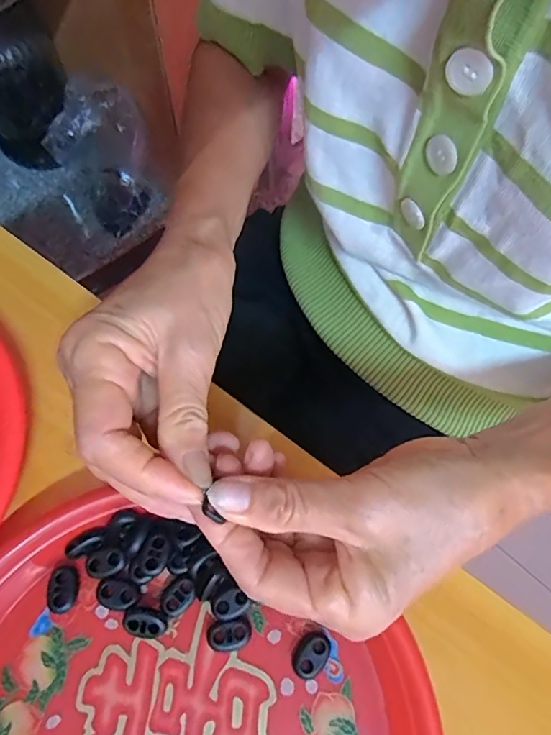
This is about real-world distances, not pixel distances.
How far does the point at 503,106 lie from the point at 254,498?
182mm

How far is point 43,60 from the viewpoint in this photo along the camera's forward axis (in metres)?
0.816

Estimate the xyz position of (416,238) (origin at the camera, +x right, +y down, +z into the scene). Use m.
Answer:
(0.078, -0.071, 0.270)

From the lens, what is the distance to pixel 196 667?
24.4 cm

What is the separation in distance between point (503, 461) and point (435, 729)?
5.03 inches

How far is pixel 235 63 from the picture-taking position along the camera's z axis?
328 mm

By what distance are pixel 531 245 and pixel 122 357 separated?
17.9cm

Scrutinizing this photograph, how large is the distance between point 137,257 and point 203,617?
0.744 m

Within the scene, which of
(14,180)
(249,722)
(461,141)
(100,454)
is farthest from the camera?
(14,180)

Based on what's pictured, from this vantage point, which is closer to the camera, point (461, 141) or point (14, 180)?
point (461, 141)

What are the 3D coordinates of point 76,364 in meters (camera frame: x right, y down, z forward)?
(-0.078, -0.001, 0.192)

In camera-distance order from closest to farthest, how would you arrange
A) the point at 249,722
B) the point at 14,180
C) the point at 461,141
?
the point at 461,141 → the point at 249,722 → the point at 14,180

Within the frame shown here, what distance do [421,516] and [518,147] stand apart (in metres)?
0.149

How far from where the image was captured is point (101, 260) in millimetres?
863

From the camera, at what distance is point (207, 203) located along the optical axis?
253 millimetres

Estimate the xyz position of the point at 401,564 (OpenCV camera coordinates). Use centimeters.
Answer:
(4.8, 7.4, 18.4)

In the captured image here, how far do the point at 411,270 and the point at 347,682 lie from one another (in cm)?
23.0

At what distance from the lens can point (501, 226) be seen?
0.218 metres

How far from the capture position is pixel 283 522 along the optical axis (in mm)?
189

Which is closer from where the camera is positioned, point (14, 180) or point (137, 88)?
point (137, 88)

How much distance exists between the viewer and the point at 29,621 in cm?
24.9

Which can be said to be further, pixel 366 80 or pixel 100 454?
pixel 366 80

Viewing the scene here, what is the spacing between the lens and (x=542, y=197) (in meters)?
0.192
